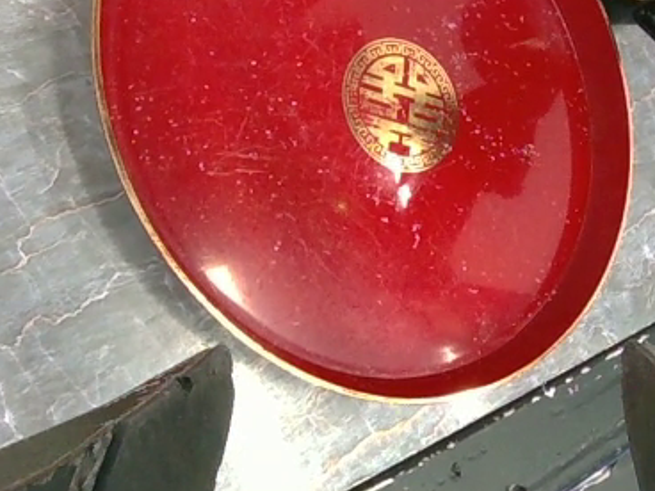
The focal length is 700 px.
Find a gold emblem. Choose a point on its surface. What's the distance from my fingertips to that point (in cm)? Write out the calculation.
Where the fingertips would meet: at (424, 366), depth: about 14.9 cm
Gold emblem: at (401, 104), depth: about 36.2 cm
Ahead = object depth - fingertip depth = 36.2 - 14.9 = 21.3 cm
Right of the fingertips: about -1.5 cm
Down from the fingertips: about -10.8 cm
Total distance = sqrt(ahead^2 + right^2 + down^2) = sqrt(21.3^2 + (-1.5)^2 + (-10.8)^2) = 23.9 cm
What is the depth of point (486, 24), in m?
0.399
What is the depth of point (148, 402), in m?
0.109
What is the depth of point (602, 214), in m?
0.425
